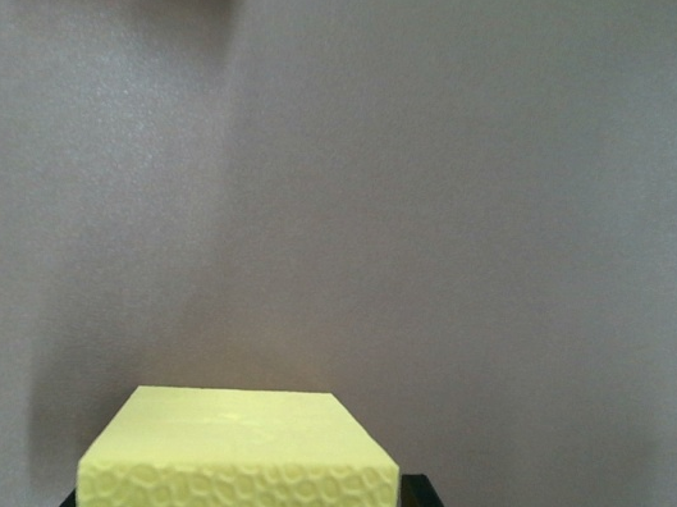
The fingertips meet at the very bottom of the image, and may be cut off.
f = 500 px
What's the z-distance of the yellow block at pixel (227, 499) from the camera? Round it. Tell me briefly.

9 cm.

